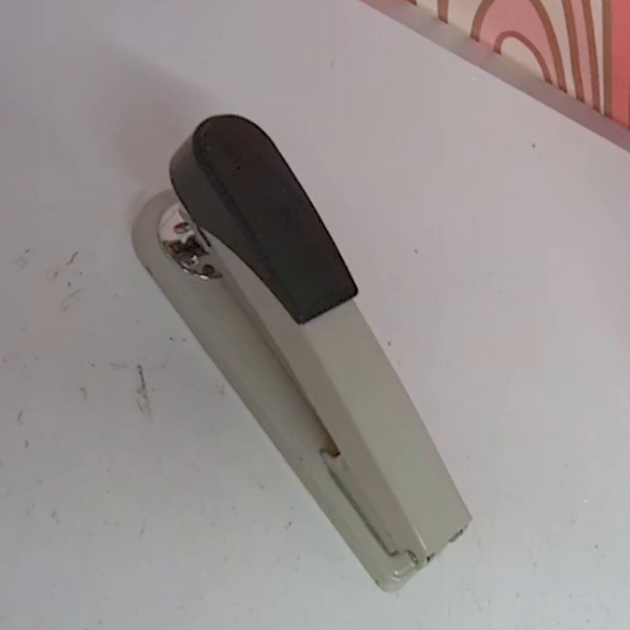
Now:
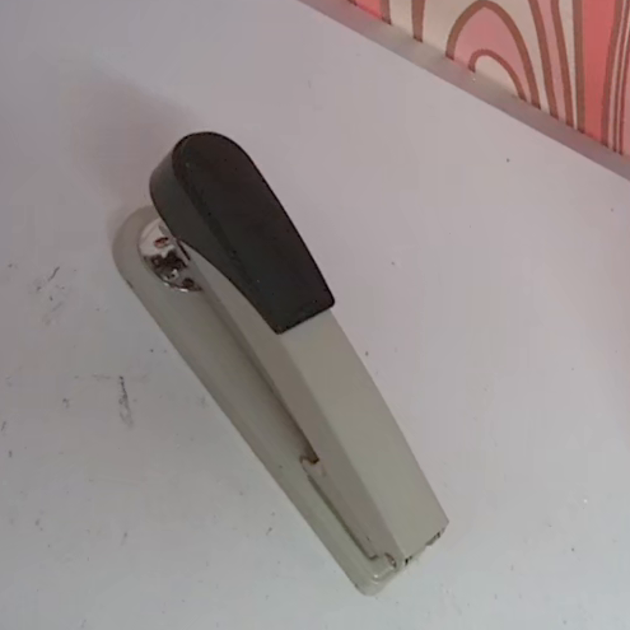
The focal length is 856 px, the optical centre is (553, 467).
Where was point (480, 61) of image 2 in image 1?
[506, 43]
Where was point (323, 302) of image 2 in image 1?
[346, 291]
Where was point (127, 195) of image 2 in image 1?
[147, 179]
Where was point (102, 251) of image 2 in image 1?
[121, 236]
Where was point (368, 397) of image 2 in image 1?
[391, 390]
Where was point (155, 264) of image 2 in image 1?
[175, 250]
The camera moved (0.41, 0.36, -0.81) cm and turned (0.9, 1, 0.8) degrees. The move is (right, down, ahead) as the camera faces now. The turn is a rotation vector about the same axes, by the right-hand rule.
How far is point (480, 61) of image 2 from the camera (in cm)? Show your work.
In image 1: (506, 43)
Lens distortion: small, but non-square pixels can throw off triangulation
Estimated depth ≈ 45.7 cm
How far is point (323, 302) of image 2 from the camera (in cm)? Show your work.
In image 1: (346, 291)
Lens distortion: small, but non-square pixels can throw off triangulation
Estimated depth ≈ 27.6 cm
